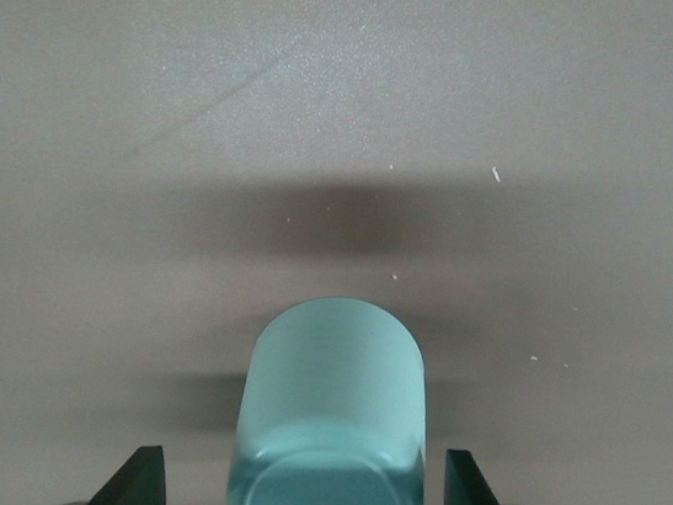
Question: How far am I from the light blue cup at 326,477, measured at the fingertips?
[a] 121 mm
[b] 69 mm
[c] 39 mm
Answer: [c]

